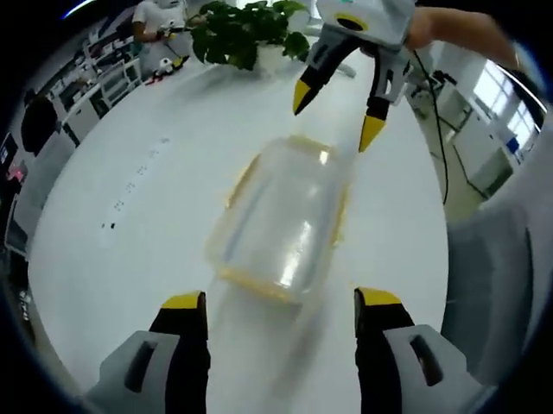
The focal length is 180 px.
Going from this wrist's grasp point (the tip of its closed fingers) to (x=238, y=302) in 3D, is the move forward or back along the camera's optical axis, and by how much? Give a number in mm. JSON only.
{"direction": "forward", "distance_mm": 67}

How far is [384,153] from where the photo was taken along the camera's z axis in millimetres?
320

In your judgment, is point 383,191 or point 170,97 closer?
point 383,191

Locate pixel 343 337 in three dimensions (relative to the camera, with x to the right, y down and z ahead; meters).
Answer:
(0.076, 0.159, 0.172)

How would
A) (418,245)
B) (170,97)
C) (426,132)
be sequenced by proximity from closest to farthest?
(418,245) < (170,97) < (426,132)

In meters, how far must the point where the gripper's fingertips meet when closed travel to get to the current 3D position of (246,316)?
0.103

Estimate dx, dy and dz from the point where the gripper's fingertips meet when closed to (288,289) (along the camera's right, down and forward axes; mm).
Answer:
(11, 46, 77)

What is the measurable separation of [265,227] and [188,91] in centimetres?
50.2

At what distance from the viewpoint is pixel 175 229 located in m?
0.228

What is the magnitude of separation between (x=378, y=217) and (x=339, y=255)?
90 mm

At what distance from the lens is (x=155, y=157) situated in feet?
0.964

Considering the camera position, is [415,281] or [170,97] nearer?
[415,281]

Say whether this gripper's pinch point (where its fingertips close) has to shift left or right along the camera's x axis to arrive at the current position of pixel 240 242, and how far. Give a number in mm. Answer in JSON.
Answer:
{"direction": "left", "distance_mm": 48}

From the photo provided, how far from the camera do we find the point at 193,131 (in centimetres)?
32.8

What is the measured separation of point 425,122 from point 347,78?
2567 mm

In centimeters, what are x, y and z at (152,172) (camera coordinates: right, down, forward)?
(-23.9, -6.6, 27.6)

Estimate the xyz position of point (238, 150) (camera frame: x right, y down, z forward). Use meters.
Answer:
(-0.073, -0.099, 0.302)

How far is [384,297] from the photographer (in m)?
0.082

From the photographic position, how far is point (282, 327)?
17.9cm

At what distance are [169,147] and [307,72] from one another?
0.290m

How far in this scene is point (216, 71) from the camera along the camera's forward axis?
1.676ft

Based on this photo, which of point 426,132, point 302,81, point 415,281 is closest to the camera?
point 302,81

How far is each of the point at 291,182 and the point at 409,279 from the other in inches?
9.22

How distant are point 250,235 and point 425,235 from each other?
28.6 centimetres

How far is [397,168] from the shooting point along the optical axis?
0.303 metres

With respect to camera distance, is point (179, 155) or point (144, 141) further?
point (144, 141)

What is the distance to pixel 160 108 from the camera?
39.0cm
